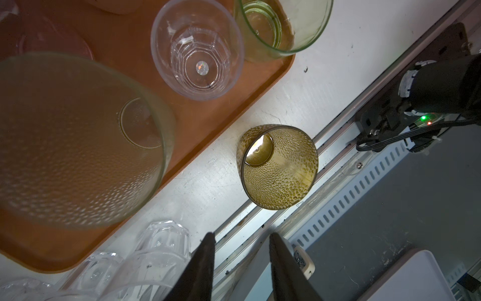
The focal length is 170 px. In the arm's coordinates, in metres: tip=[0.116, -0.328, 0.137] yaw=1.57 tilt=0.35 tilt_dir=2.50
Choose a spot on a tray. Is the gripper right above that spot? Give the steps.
Tray: pixel (47, 249)
Spot straight below the gripper: (218, 170)
Offset right in the image ~ -0.195 m
Offset up in the image ~ -0.072 m
Image right, in the arm's axes = (cos(yaw), sin(yaw)) = (cos(1.57), sin(1.57)) = (0.001, 1.000)
Image up, in the arm's axes = (-sin(yaw), cos(yaw)) = (-1.000, 0.001)
Move = offset right * image right + offset up * image up = -0.195 * (0.001, 1.000) + (-0.072) * (-1.000, 0.001) = (0.072, -0.195) m
Target = tip + move = (0.116, -0.328) + (0.072, -0.195) = (0.188, -0.523) m
Length of the move = sqrt(0.072**2 + (-0.195)**2) = 0.208 m
Lined up (within 0.02 m)? 0.208 >= 0.02, so no
